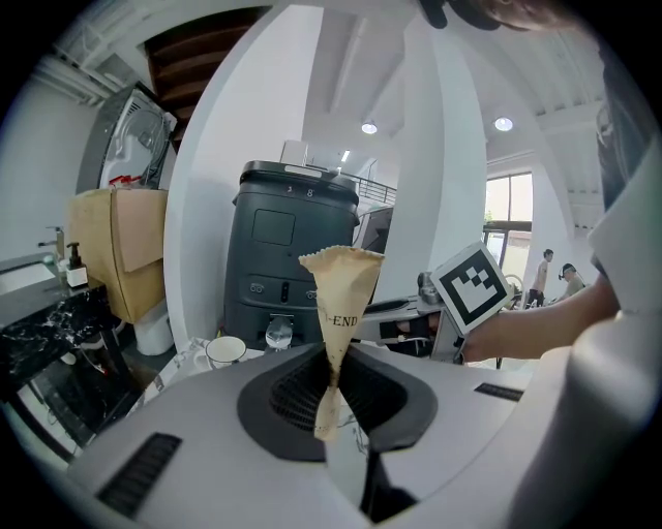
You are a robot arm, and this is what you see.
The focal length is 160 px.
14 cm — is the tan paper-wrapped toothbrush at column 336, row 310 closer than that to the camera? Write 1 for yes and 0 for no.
1

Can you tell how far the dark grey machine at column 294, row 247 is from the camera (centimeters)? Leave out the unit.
59.7

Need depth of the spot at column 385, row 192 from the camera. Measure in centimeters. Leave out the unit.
558.9

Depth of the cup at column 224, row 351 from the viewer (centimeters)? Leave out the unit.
23.7

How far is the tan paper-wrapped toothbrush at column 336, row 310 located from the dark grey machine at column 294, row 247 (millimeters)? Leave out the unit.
534

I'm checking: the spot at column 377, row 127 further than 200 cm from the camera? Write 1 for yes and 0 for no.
1

